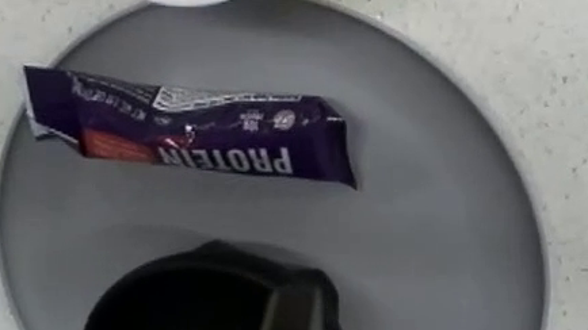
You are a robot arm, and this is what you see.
What's the biggest dimension of the purple protein bar seen at (268, 135)?
A: 260 mm
B: 81 mm
C: 145 mm
D: 45 mm
C

